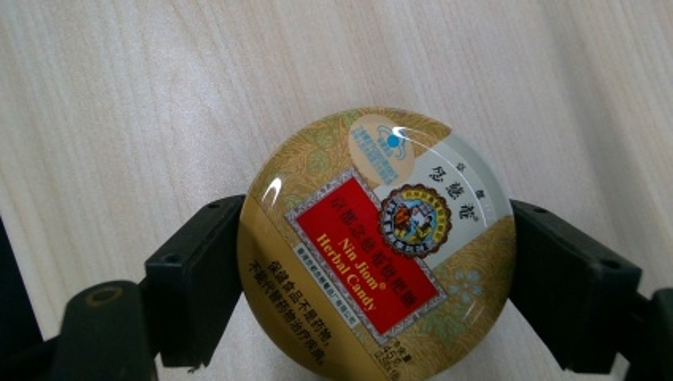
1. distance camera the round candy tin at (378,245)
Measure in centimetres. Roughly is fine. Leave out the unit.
7
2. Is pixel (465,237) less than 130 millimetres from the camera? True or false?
true
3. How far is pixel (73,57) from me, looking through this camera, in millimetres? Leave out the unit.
112
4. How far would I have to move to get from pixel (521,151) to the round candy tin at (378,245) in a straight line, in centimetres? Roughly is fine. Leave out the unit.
7
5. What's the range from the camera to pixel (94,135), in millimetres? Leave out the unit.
112
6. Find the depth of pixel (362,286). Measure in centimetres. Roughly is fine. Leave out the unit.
7
